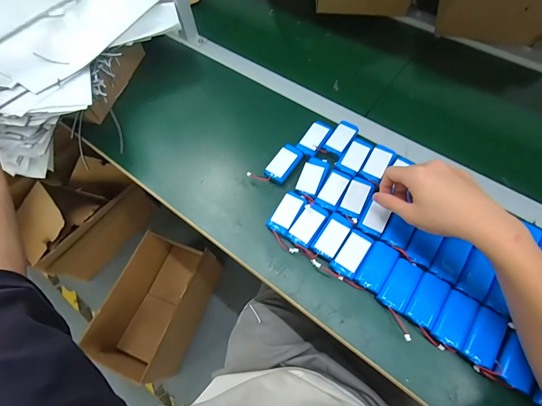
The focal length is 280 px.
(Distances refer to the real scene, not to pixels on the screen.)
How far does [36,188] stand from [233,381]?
32.86 inches

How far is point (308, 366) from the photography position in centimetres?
50.9

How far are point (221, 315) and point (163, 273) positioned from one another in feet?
0.902

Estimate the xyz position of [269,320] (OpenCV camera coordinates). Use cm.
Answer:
(-0.2, 22.6, 54.8)

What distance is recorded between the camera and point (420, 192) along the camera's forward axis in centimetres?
32.7

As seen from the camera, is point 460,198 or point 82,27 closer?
point 460,198

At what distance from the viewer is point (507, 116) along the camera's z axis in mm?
681

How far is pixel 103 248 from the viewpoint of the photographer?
1.158 m

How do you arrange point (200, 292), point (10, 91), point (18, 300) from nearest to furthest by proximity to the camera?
point (18, 300) < point (10, 91) < point (200, 292)

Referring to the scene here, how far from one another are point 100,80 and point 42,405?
0.484m

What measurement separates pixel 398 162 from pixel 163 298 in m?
0.928

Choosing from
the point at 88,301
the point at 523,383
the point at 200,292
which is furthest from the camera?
the point at 88,301

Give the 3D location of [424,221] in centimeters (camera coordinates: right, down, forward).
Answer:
(17.7, 2.2, 32.8)

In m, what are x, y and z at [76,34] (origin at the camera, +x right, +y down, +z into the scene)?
(-0.336, -0.291, 0.490)

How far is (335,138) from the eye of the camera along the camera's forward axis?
485 millimetres

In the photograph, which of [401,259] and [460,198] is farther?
[401,259]

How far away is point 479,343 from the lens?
34.6 centimetres

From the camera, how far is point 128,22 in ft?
1.691

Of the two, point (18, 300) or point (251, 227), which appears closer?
point (18, 300)

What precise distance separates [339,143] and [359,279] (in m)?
0.223

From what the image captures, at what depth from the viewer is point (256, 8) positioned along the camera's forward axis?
0.923 metres

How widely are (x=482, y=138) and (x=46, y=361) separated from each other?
1027 millimetres

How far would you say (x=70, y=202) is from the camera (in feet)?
2.981
